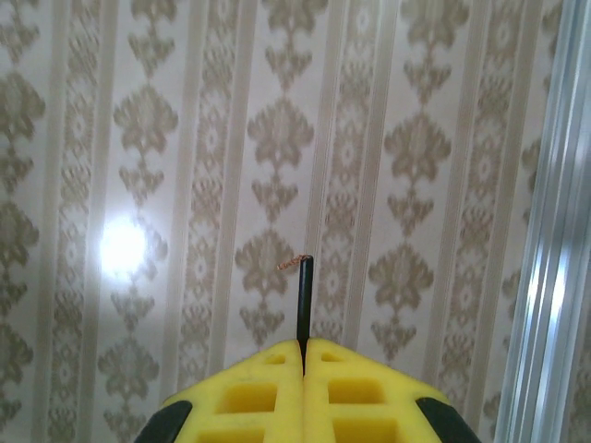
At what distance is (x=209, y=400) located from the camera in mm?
64

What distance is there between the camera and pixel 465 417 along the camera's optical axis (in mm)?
387

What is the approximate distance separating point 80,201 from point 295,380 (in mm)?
389

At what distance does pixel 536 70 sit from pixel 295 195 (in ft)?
0.894

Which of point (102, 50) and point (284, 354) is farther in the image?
point (102, 50)

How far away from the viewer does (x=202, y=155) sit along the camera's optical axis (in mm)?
374

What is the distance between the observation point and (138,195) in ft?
1.241

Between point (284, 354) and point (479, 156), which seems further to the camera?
point (479, 156)

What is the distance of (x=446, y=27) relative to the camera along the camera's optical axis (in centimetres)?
35.7

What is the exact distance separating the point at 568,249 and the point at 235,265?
1.073 feet

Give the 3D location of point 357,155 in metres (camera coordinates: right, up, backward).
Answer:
(0.061, 0.067, -0.370)

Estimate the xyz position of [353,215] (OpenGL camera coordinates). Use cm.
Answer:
(5.7, 0.6, -37.5)

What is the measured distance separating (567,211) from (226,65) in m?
0.364

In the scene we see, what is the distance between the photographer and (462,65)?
0.360 m

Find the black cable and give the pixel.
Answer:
(304, 295)

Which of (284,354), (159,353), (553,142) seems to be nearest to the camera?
(284,354)

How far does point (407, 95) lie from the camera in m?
0.364

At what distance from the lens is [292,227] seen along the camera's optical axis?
14.86 inches
